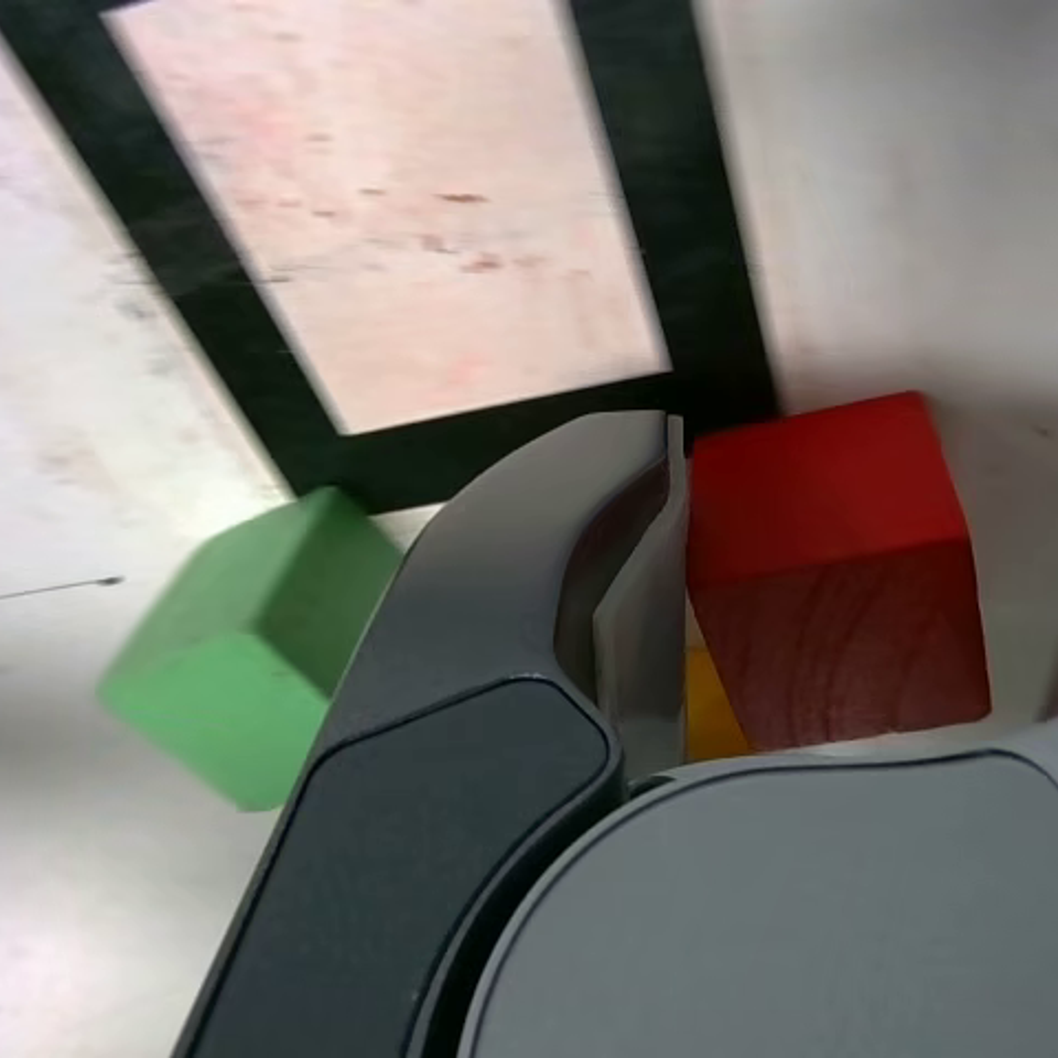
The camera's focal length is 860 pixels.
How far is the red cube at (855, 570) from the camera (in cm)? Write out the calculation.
Actual size: about 3.9 cm
Edges: (691, 598), (971, 551)
Size in the image = sqrt((971 - 691)^2 + (598 - 551)^2) = 284 px
Distance = focal length * actual size / size in the image = 860 * 3.9 / 284 = 11.8 cm
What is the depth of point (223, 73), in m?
0.120
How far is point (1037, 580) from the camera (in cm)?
16.6
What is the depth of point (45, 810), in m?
0.248
